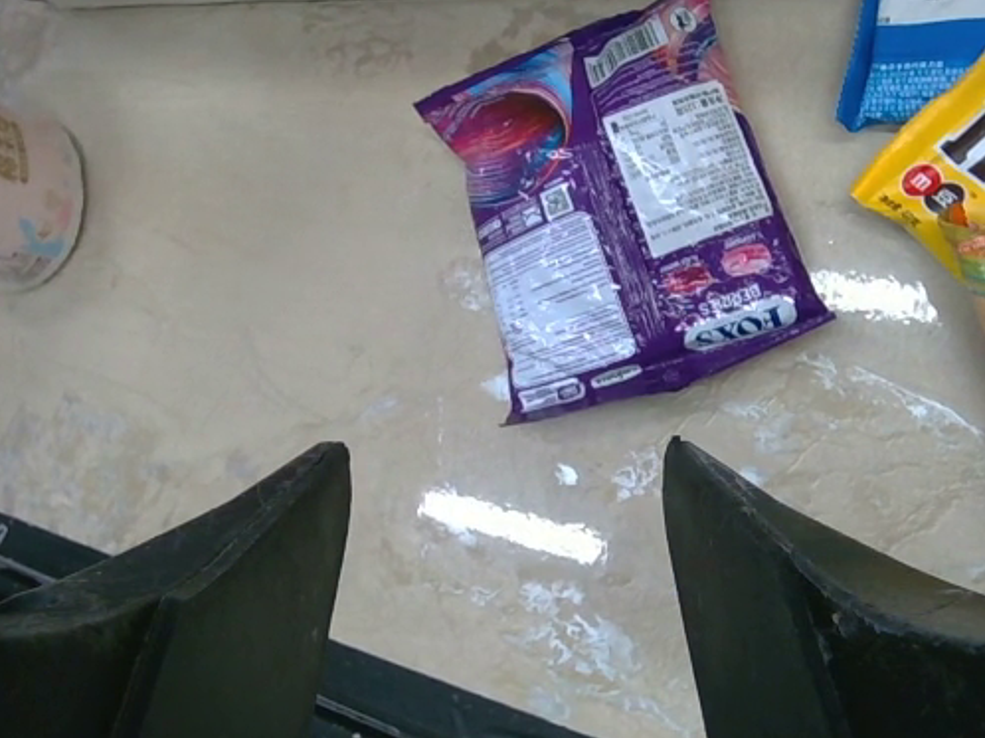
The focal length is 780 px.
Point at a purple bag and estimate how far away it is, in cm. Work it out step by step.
Position in the image: (645, 270)
Endpoints: (548, 44), (678, 388)
Size in the image = sqrt((678 - 548)**2 + (388 - 44)**2) = 368 px
Real size ~ 15.7 cm
Depth = focal length * real size / size in the image = 780 * 15.7 / 368 = 33.3 cm
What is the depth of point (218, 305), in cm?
42.6
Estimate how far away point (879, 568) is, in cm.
8.7
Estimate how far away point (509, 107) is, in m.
0.332
